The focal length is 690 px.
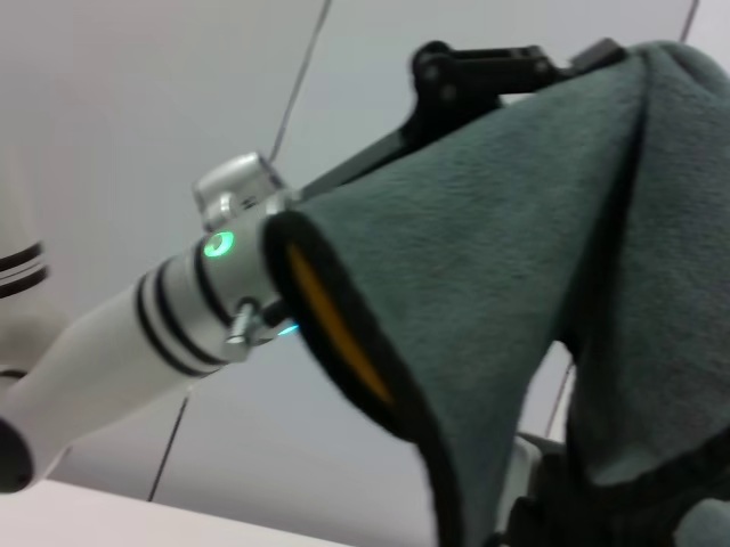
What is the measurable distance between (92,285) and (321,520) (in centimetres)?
30.4

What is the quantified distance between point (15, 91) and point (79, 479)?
1.103 feet

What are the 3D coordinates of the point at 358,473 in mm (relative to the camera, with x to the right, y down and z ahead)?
(-14, 193, 674)

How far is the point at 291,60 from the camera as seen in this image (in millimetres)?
638

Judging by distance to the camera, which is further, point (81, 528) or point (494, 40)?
point (494, 40)

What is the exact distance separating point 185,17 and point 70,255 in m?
0.230

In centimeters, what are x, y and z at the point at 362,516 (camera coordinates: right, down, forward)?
(-1.0, 23.5, 67.5)

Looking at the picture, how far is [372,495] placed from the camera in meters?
0.677

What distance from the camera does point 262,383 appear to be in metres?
0.644

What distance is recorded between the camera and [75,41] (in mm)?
589

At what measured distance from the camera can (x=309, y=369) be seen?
0.655 metres

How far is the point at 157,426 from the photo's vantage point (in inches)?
24.63

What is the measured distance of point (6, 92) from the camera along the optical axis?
577 mm

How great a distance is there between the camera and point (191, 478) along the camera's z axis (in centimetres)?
63.3

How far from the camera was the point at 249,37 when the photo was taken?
626 mm

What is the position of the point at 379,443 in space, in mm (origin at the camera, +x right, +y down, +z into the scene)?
(6, 166, 677)

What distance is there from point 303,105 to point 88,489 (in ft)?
1.274

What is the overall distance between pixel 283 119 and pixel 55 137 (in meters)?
0.194

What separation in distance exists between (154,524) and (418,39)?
1.628 ft
